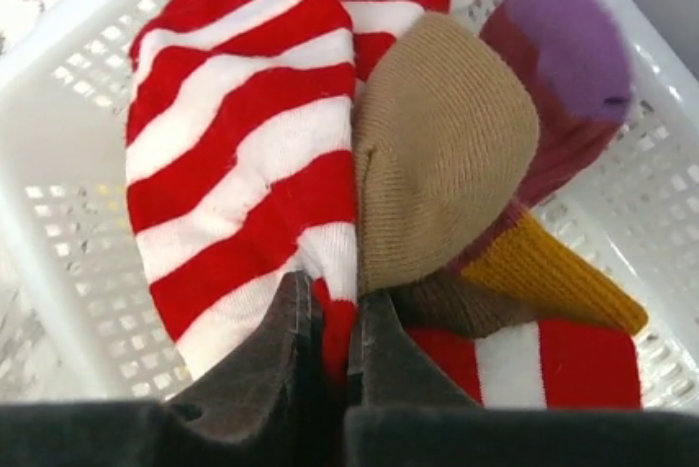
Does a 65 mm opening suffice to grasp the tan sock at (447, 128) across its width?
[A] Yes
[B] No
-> A
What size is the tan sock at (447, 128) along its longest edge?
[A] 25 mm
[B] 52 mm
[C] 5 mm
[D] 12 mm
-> B
